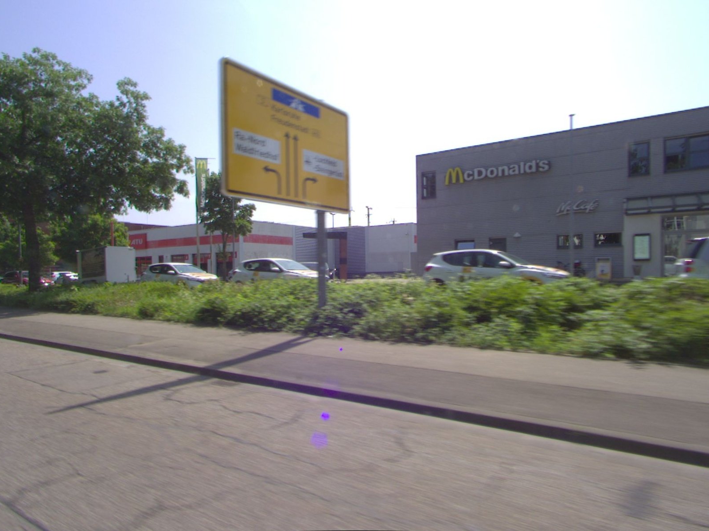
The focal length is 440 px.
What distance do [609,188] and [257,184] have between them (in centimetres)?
2038

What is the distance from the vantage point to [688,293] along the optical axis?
7.78 metres

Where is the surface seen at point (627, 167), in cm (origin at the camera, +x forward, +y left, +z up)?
(2167, -1351, 467)

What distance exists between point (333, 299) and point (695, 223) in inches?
931

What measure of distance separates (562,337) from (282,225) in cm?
4988

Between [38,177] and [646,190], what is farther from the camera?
[646,190]

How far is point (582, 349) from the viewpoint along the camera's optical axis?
6738 millimetres

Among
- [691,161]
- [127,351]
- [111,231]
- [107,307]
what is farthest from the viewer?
[111,231]

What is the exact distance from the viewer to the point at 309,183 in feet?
30.2

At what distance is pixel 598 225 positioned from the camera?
22.3m

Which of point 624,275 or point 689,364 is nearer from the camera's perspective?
point 689,364

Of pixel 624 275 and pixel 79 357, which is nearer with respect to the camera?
pixel 79 357

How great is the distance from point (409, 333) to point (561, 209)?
18.2 meters

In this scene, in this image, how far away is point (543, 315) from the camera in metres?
7.93

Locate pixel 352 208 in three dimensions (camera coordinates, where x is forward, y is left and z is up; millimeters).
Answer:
(10347, 35, 1306)

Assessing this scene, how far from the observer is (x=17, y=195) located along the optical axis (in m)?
20.1

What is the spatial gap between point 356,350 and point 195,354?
2880 millimetres

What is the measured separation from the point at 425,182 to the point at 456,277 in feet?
54.2

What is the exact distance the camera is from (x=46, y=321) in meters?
12.9

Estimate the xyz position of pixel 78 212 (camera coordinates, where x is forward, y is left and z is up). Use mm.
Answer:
(20884, 13276, 2468)

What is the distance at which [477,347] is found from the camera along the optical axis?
7.67 meters

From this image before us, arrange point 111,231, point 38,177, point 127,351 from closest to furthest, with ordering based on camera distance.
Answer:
point 127,351
point 38,177
point 111,231

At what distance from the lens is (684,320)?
6445 mm
